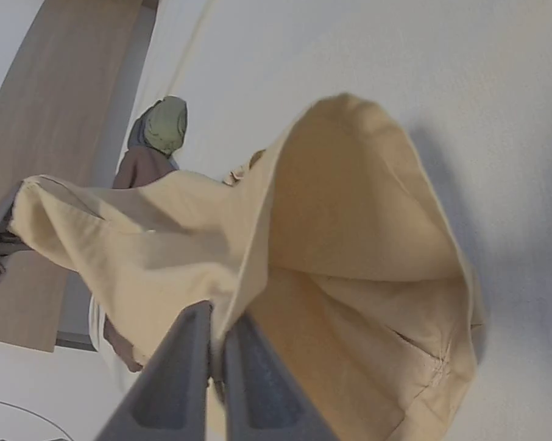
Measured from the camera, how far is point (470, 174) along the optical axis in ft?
0.488

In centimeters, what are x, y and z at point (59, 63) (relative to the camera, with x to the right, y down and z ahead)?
(-75.7, -52.8, 84.4)

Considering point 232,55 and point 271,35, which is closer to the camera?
point 271,35

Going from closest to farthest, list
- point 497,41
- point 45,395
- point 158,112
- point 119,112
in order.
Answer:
point 497,41
point 158,112
point 45,395
point 119,112

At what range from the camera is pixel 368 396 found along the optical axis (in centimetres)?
16.0

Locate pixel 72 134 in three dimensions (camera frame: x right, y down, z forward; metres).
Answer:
(-0.667, -0.259, 0.876)

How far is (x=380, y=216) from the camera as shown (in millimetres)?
149

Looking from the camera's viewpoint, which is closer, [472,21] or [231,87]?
[472,21]

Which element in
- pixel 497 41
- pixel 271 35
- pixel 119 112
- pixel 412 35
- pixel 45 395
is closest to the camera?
pixel 497 41

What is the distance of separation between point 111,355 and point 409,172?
29.81 inches

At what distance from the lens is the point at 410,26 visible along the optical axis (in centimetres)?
17.6

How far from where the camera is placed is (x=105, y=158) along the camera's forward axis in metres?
0.949

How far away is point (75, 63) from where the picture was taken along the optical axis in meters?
0.879

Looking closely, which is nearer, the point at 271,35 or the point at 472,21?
the point at 472,21

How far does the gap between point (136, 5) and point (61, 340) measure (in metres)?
1.287

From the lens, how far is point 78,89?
887 mm

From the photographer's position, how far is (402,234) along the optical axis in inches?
5.80

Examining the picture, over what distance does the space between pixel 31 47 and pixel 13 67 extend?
103mm

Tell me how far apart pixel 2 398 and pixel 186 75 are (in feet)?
3.531

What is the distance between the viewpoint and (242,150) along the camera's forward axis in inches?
13.20

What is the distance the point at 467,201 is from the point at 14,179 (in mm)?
1090

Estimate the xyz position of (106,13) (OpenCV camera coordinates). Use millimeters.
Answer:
(-653, -793, 938)

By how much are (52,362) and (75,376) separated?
0.086 meters
